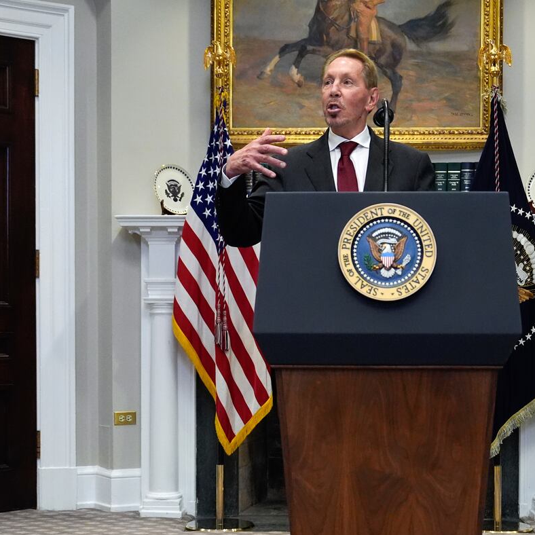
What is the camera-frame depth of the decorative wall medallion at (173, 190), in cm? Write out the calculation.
Edges: (173, 164), (173, 215)
Actual size parallel to the image plane ≈ 27.9 cm
Size in pixels = 215 − 164 = 51 px
Focal length ≈ 1090 px
Depth = focal length × actual size ÷ size in pixels = 1090 × 27.9 ÷ 51 = 596.3 cm
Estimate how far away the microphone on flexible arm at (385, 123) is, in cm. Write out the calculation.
Edges: (389, 103), (383, 191)
Actual size parallel to the image plane ≈ 22.5 cm
Size in pixels = √((389 − 383)² + (191 − 103)²) = 88 px
Depth = focal length × actual size ÷ size in pixels = 1090 × 22.5 ÷ 88 = 278.7 cm
